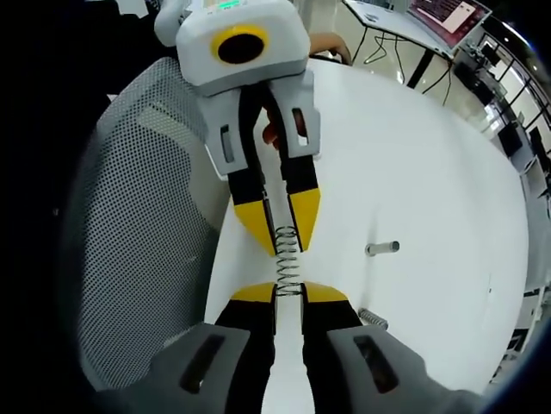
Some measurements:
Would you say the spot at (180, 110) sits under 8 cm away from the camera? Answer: nope
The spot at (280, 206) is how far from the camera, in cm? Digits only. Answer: 22.9
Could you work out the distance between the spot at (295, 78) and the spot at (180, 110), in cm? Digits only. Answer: 13.8
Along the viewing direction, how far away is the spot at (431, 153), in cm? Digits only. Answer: 25.4
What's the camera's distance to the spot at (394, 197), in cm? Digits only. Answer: 22.9
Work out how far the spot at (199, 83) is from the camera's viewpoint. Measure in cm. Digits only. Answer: 7.9
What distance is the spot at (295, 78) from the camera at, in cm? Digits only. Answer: 10.3
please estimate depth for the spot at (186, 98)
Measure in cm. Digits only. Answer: 16.2
